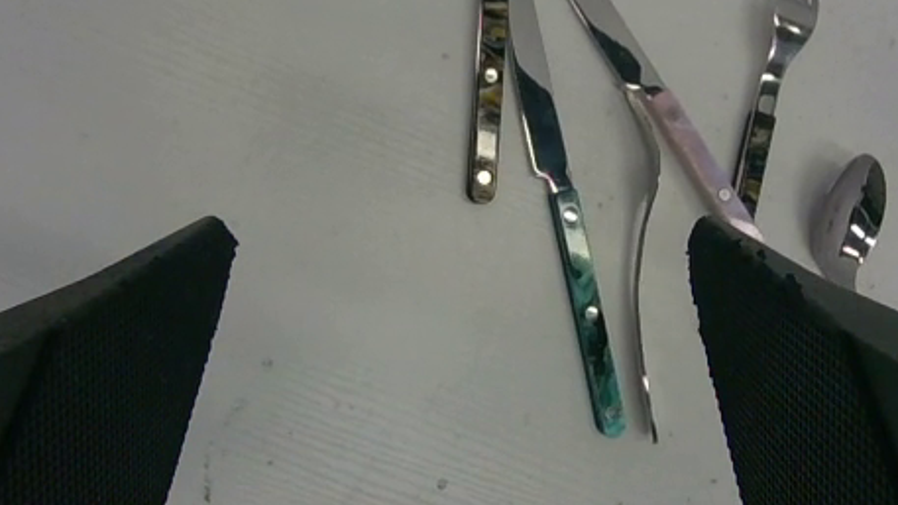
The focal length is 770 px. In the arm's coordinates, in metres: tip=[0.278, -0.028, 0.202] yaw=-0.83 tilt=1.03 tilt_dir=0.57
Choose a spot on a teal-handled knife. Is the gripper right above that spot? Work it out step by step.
Teal-handled knife: at (555, 183)
Spot straight below the gripper: (345, 270)
Error right in the image ≈ 0.094 m
Error up in the image ≈ 0.040 m
Image right, in the arm's axes = (cos(yaw), sin(yaw)) = (cos(-0.83), sin(-0.83)) = (0.675, -0.738)
Image up, in the arm's axes = (-sin(yaw), cos(yaw)) = (0.738, 0.675)
Move = error right · image right + error up · image up = 0.094 · (0.675, -0.738) + 0.040 · (0.738, 0.675) = (0.093, -0.042) m
New position = tip + move = (0.278, -0.028) + (0.093, -0.042) = (0.371, -0.070) m
Length of the move = √(0.093² + (-0.042)²) = 0.102 m
Lined up (within 0.02 m)? 0.102 ≥ 0.02, so no
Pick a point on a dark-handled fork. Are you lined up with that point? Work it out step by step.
Dark-handled fork: at (775, 61)
Spot straight below the gripper: (345, 270)
Error right in the image ≈ 0.211 m
Error up in the image ≈ 0.104 m
Image right, in the arm's axes = (cos(yaw), sin(yaw)) = (cos(-0.83), sin(-0.83)) = (0.675, -0.738)
Image up, in the arm's axes = (-sin(yaw), cos(yaw)) = (0.738, 0.675)
Move = error right · image right + error up · image up = 0.211 · (0.675, -0.738) + 0.104 · (0.738, 0.675) = (0.219, -0.086) m
New position = tip + move = (0.278, -0.028) + (0.219, -0.086) = (0.497, -0.114) m
Length of the move = √(0.219² + (-0.086)²) = 0.235 m
Lined up (within 0.02 m)? 0.235 ≥ 0.02, so no
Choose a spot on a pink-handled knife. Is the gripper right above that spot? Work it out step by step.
Pink-handled knife: at (627, 52)
Spot straight below the gripper: (345, 270)
Error right in the image ≈ 0.132 m
Error up in the image ≈ 0.106 m
Image right, in the arm's axes = (cos(yaw), sin(yaw)) = (cos(-0.83), sin(-0.83)) = (0.675, -0.738)
Image up, in the arm's axes = (-sin(yaw), cos(yaw)) = (0.738, 0.675)
Move = error right · image right + error up · image up = 0.132 · (0.675, -0.738) + 0.106 · (0.738, 0.675) = (0.167, -0.026) m
New position = tip + move = (0.278, -0.028) + (0.167, -0.026) = (0.445, -0.054) m
Length of the move = √(0.167² + (-0.026)²) = 0.169 m
Lined up (within 0.02 m)? 0.169 ≥ 0.02, so no
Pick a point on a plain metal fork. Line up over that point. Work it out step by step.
Plain metal fork: at (639, 280)
Spot straight below the gripper: (345, 270)
Error right in the image ≈ 0.138 m
Error up in the image ≈ -0.004 m
Image right, in the arm's axes = (cos(yaw), sin(yaw)) = (cos(-0.83), sin(-0.83)) = (0.675, -0.738)
Image up, in the arm's axes = (-sin(yaw), cos(yaw)) = (0.738, 0.675)
Move = error right · image right + error up · image up = 0.138 · (0.675, -0.738) + (-0.004) · (0.738, 0.675) = (0.090, -0.105) m
New position = tip + move = (0.278, -0.028) + (0.090, -0.105) = (0.368, -0.133) m
Length of the move = √(0.090² + (-0.105)²) = 0.138 m
Lined up already (within 0.02 m)? 0.138 ≥ 0.02, so no
